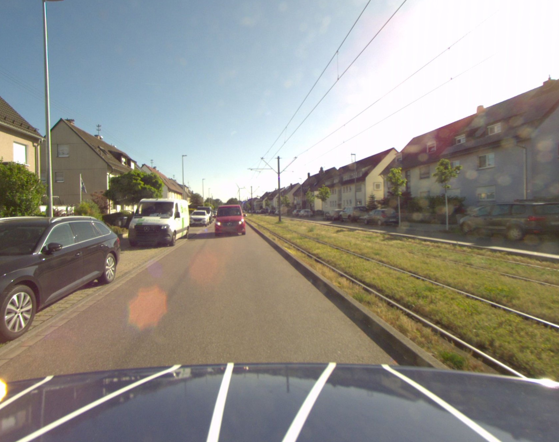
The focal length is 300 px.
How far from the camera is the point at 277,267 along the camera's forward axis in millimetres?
8912

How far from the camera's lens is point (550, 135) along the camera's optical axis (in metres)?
26.4

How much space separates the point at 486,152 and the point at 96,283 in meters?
33.6

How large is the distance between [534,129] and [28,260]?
32.6 metres

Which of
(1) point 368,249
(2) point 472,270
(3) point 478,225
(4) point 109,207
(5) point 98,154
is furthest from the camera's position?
(5) point 98,154

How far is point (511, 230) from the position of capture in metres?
15.8

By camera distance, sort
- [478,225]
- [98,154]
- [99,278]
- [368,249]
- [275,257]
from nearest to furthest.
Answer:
[99,278] → [275,257] → [368,249] → [478,225] → [98,154]

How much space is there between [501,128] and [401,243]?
2342 centimetres

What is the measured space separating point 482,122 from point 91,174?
130 ft

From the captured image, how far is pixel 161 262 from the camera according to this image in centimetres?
967

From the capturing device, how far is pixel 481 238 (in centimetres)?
1798

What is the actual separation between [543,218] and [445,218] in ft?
41.3

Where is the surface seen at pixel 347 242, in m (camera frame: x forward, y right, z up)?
(14.86, 3.01, -1.01)

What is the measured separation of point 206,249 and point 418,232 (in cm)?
1591

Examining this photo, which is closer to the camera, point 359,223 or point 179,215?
point 179,215

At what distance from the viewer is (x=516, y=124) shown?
28.8m

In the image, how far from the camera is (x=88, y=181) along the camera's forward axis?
88.0ft

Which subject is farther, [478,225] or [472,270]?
[478,225]

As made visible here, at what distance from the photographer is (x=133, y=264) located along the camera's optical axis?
903cm

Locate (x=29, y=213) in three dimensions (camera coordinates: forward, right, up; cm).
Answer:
(792, -749, 22)

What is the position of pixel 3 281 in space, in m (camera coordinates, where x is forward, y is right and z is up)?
(3.25, -3.43, -0.76)

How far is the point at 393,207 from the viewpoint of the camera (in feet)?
113
